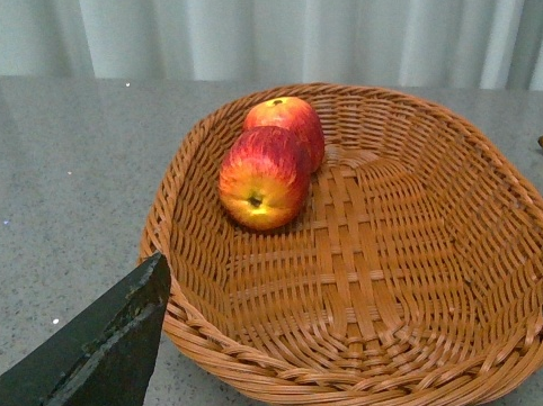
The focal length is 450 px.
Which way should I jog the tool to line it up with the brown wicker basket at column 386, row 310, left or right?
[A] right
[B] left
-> [A]
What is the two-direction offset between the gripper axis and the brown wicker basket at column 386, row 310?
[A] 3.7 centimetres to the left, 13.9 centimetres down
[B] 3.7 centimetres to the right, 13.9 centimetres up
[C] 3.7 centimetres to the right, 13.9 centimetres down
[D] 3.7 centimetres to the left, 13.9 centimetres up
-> [C]
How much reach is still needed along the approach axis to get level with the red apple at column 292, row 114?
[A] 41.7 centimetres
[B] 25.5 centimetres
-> [B]
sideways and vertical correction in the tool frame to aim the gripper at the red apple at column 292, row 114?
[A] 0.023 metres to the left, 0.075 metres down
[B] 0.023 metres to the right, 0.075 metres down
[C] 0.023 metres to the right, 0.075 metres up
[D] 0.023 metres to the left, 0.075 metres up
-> [A]
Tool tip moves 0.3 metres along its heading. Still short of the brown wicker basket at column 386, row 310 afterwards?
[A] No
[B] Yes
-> [A]
